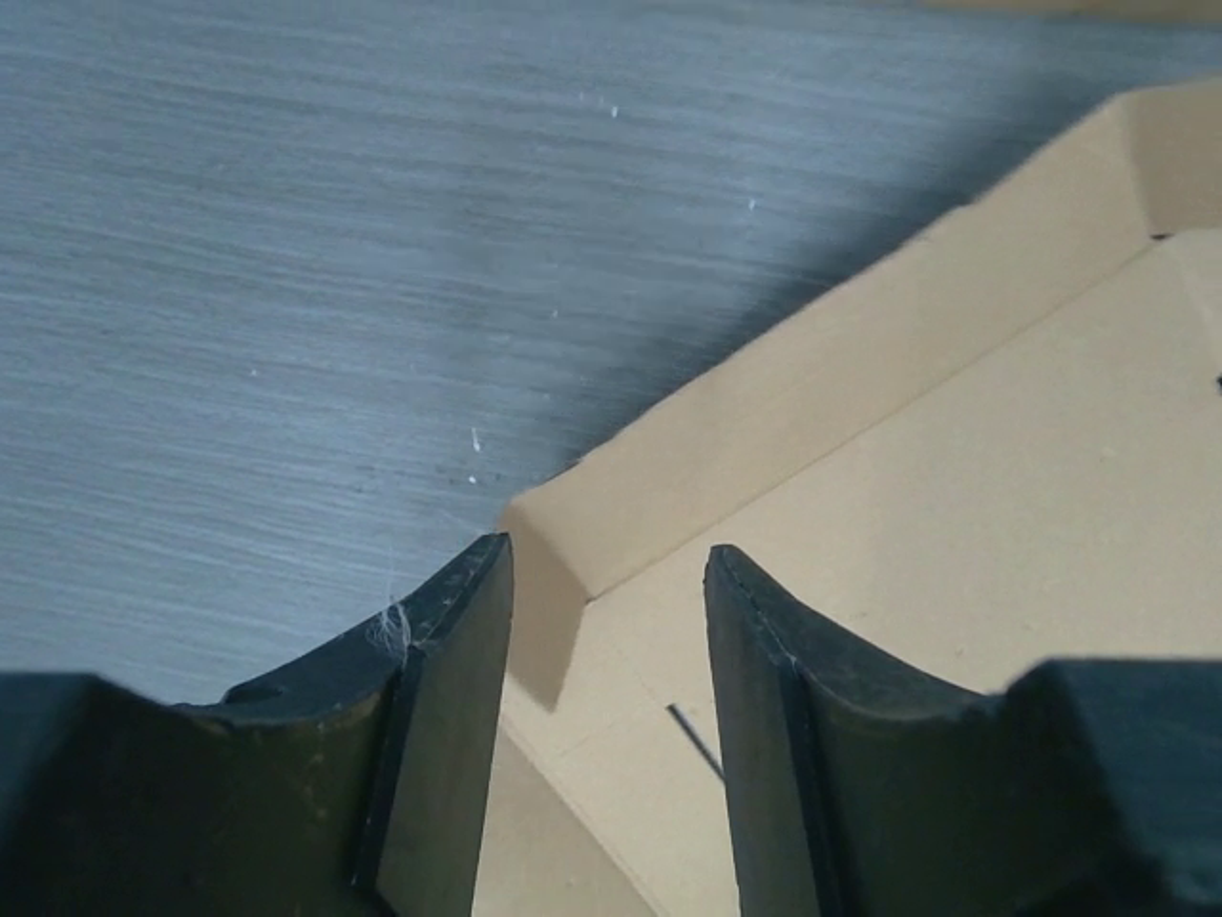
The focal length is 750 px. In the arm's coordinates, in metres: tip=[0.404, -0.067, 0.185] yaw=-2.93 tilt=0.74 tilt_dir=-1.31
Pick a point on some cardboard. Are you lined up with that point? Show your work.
Cardboard: at (965, 449)
Where the gripper would land if it went straight down: (620, 454)
Gap right in the image ≈ 0.143 m
Gap up in the image ≈ 0.001 m
Image right, in the arm's axes = (cos(yaw), sin(yaw)) = (cos(-2.93), sin(-2.93)) = (-0.978, -0.210)
Image up, in the arm's axes = (-sin(yaw), cos(yaw)) = (0.210, -0.978)
Move = gap right * image right + gap up * image up = 0.143 * (-0.978, -0.210) + 0.001 * (0.210, -0.978) = (-0.140, -0.031) m
New position = tip + move = (0.404, -0.067) + (-0.140, -0.031) = (0.264, -0.098) m
Length of the move = sqrt((-0.140)^2 + (-0.031)^2) = 0.143 m
Lined up (within 0.02 m)? 0.143 >= 0.02, so no
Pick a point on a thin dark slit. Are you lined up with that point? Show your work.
Thin dark slit: at (673, 707)
Where the gripper would land if it went straight down: (620, 454)
Gap right in the image ≈ 0.026 m
Gap up in the image ≈ -0.119 m
Image right, in the arm's axes = (cos(yaw), sin(yaw)) = (cos(-2.93), sin(-2.93)) = (-0.978, -0.210)
Image up, in the arm's axes = (-sin(yaw), cos(yaw)) = (0.210, -0.978)
Move = gap right * image right + gap up * image up = 0.026 * (-0.978, -0.210) + (-0.119) * (0.210, -0.978) = (-0.050, 0.111) m
New position = tip + move = (0.404, -0.067) + (-0.050, 0.111) = (0.354, 0.044) m
Length of the move = sqrt((-0.050)^2 + 0.111^2) = 0.122 m
Lined up (within 0.02 m)? 0.122 >= 0.02, so no
